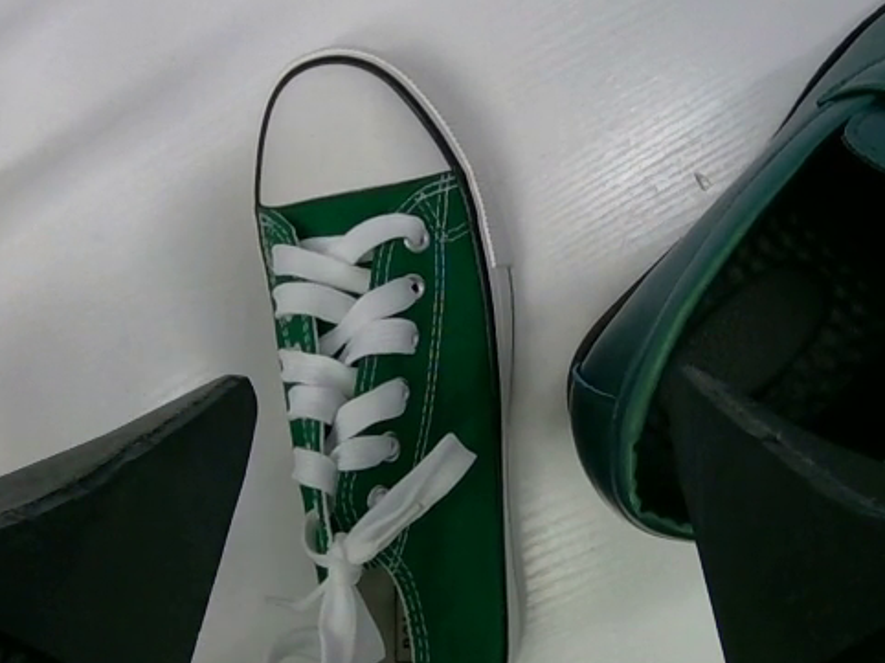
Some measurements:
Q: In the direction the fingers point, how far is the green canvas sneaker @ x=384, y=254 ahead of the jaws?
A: Roughly 0.085 metres.
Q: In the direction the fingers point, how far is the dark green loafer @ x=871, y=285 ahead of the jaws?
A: Roughly 0.070 metres.
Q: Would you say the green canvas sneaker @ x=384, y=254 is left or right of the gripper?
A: Left.
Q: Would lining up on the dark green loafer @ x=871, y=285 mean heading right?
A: Yes.
